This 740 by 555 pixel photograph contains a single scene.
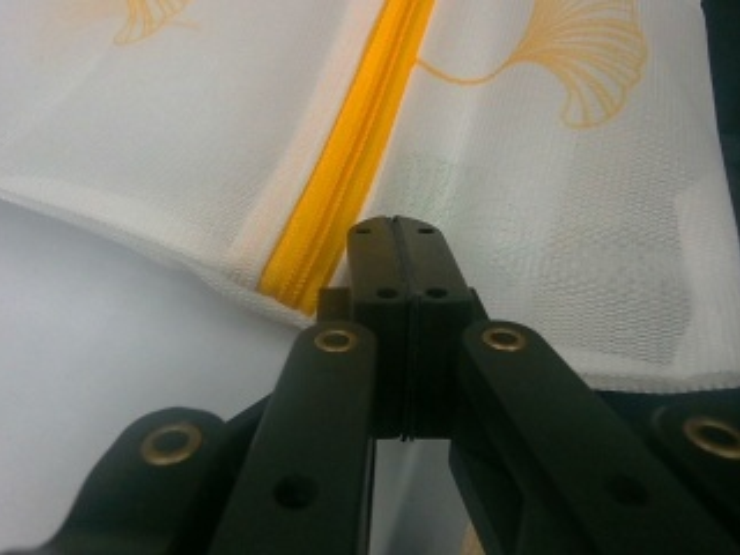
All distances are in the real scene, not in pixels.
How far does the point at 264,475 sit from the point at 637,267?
80 mm

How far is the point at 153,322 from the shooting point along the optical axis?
10.7cm

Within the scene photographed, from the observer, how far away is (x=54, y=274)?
111 millimetres

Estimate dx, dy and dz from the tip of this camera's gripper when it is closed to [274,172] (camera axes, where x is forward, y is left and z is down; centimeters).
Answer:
(0.3, 2.4, -1.9)

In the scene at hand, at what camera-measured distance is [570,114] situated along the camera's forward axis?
11.6 centimetres

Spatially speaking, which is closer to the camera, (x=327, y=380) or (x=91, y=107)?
(x=327, y=380)

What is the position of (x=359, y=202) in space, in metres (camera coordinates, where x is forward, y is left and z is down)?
(0.110, 0.002, -0.016)

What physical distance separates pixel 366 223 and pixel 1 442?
8.3 centimetres

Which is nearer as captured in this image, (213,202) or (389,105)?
(213,202)

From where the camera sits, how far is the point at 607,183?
10.5 centimetres

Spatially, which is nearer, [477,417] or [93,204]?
[477,417]

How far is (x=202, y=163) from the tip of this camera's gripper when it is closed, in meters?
0.045

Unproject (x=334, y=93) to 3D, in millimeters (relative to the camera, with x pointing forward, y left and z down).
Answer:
(128, 9, -47)

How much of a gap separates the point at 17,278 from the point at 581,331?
120mm

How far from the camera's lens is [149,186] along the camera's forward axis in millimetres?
113

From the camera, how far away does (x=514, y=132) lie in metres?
0.114

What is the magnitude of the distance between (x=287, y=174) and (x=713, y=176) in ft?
0.293

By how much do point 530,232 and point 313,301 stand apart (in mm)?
46

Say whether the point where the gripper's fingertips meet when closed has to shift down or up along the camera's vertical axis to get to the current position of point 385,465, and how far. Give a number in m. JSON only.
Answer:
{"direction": "down", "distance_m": 0.040}

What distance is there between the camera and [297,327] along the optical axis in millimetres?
98

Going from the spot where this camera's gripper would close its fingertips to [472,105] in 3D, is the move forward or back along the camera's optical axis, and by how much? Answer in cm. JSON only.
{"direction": "forward", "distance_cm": 2.4}

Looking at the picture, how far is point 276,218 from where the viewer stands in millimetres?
104

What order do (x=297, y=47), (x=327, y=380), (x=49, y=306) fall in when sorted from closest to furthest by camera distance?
(x=327, y=380)
(x=49, y=306)
(x=297, y=47)

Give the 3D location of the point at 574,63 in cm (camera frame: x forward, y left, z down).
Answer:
(12.5, -5.1, -5.3)

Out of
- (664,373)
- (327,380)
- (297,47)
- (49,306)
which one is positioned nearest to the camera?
(327,380)

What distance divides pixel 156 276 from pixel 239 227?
0.078 ft

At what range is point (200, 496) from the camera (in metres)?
0.050
